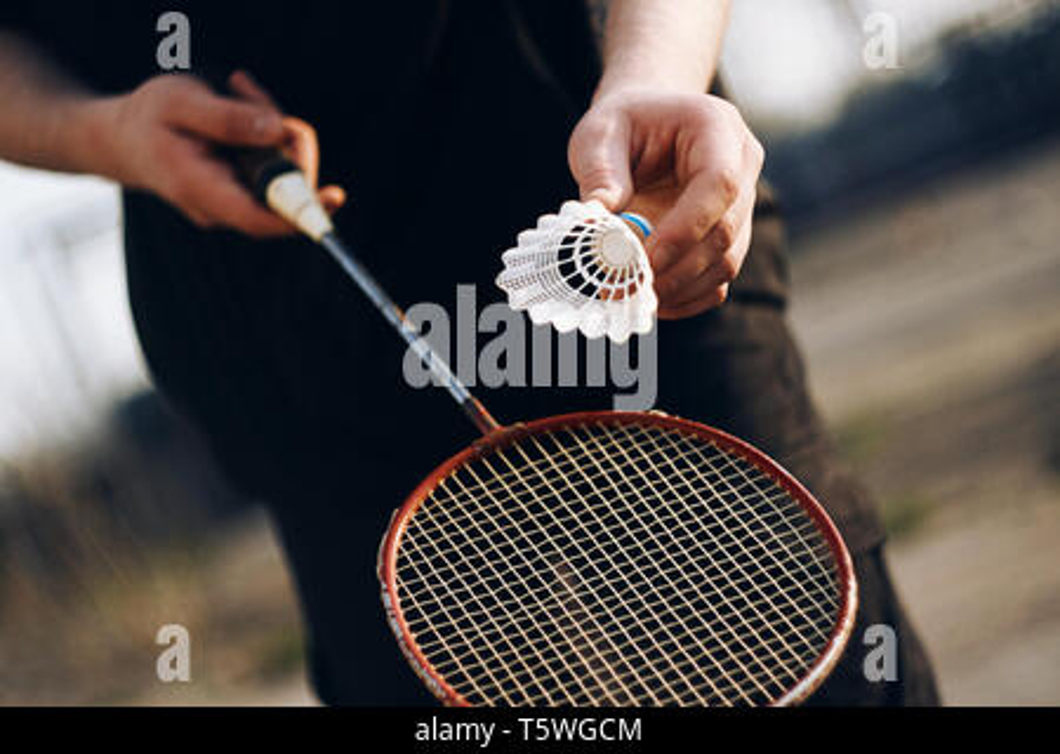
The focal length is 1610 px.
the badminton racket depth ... 31.9 in
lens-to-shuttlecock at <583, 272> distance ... 29.4 in
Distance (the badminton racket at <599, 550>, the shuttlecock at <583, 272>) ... 5.9 in
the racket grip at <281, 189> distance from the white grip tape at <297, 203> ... 0.5 in
